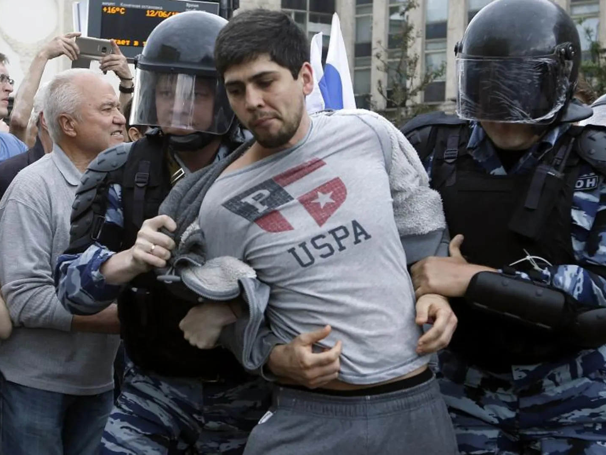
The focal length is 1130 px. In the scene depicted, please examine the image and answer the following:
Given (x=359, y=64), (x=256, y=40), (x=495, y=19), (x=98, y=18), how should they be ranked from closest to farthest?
(x=256, y=40)
(x=495, y=19)
(x=98, y=18)
(x=359, y=64)

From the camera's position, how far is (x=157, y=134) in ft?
11.9

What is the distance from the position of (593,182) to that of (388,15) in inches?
1491

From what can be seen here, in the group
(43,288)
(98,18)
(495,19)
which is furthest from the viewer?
(98,18)

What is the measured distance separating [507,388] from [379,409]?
2.39ft

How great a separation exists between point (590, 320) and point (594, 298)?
8 cm

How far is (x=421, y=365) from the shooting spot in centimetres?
302

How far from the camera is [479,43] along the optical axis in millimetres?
3458

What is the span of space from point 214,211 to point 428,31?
37021 mm

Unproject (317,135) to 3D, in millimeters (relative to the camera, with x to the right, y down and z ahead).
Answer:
(39, -249, 3069)

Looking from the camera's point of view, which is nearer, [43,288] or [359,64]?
[43,288]

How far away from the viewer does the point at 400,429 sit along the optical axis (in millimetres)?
2931

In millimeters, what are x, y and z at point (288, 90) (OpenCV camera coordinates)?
(-38, -362, 2978)

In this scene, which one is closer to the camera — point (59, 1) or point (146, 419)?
point (146, 419)

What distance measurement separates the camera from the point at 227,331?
308cm

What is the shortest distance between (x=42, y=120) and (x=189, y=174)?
223cm

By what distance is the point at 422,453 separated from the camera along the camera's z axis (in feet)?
9.69

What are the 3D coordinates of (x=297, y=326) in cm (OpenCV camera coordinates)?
(-1, 26, 295)

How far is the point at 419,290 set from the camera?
10.1 ft

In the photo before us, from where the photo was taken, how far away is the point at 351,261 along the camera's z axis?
9.56ft

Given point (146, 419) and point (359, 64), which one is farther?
point (359, 64)

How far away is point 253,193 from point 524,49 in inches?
39.4

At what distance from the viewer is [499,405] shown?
11.5 ft
